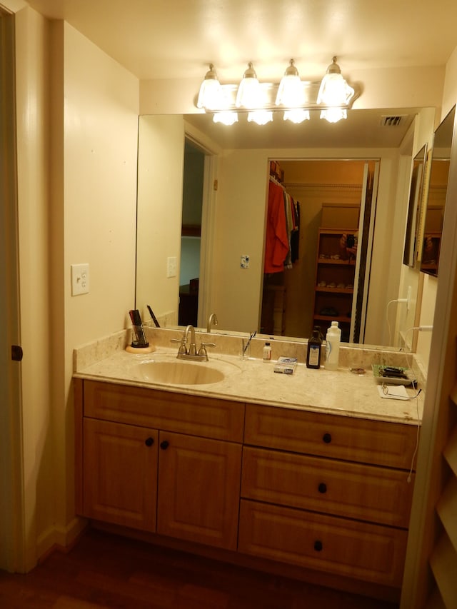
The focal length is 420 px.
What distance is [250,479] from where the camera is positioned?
1.63 meters

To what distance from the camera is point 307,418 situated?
1.55 metres

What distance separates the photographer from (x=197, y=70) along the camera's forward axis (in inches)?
76.9

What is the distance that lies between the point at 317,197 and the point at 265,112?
47 cm

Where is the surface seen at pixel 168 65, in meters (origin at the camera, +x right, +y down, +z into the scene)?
(-0.27, -1.09, 1.92)

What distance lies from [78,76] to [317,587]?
7.45ft

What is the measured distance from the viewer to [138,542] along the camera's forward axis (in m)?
1.92

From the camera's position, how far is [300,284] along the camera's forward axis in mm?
2107

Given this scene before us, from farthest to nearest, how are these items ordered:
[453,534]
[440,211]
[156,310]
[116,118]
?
[156,310] → [116,118] → [440,211] → [453,534]

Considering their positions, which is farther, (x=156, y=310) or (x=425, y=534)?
(x=156, y=310)

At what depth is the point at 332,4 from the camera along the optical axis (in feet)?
4.46

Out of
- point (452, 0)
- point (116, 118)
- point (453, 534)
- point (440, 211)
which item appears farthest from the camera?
point (116, 118)

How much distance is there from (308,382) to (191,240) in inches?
38.7

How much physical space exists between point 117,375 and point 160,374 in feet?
0.95

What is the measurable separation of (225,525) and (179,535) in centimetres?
22

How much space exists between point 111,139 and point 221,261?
2.60ft

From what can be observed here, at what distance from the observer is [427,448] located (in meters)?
1.10

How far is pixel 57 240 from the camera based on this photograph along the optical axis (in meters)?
1.67

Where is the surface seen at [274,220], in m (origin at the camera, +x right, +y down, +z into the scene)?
(0.23, -0.42, 2.12)

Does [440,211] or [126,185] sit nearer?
[440,211]

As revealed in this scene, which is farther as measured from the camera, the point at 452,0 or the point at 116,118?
the point at 116,118

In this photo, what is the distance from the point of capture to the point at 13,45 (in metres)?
1.43

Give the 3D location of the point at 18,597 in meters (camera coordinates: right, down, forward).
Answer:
(-0.79, 1.11, 1.59)
